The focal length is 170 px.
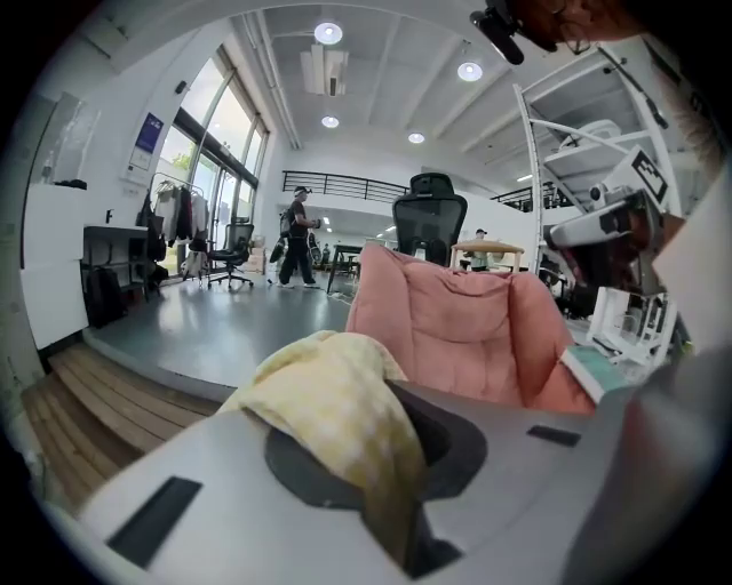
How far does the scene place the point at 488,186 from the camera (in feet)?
20.041

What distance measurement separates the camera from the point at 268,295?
2.064 meters

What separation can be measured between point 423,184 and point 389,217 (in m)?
5.615

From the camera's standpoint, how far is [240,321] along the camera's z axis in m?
1.174

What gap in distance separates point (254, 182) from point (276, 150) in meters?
1.442

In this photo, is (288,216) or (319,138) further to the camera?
(319,138)

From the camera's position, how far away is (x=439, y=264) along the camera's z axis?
113.7 cm

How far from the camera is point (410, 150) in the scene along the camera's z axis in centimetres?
542.5

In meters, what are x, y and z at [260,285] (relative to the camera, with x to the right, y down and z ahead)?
(-1.795, -0.127, 2.598)

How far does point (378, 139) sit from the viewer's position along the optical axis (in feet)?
17.005

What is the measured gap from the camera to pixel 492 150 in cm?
476.3

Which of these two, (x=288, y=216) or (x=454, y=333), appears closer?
(x=454, y=333)

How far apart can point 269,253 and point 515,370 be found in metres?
4.810

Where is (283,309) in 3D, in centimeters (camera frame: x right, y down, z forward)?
(-85.8, 16.6, 163.2)

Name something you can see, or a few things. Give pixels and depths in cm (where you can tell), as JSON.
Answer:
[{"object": "cloth", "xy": [332, 400]}, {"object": "seat", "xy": [459, 333], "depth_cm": 43.6}, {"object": "black office chair", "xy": [429, 217], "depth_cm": 106.4}]

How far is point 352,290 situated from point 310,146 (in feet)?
19.581

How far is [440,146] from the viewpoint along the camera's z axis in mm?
5414

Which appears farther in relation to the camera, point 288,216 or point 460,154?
point 460,154
